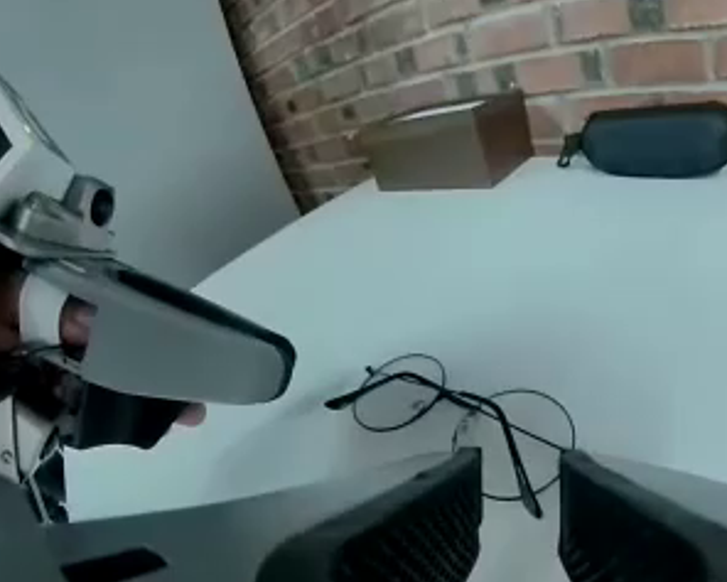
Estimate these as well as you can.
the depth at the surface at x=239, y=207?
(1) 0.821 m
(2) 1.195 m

1

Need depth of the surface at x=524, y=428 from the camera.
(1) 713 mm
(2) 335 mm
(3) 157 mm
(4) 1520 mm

3

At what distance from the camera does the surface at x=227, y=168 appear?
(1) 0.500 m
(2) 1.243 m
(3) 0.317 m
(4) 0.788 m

4

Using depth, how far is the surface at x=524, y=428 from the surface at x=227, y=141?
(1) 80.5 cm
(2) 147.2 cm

1

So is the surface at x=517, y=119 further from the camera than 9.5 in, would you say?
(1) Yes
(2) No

1

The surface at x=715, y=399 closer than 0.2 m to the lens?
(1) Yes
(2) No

1

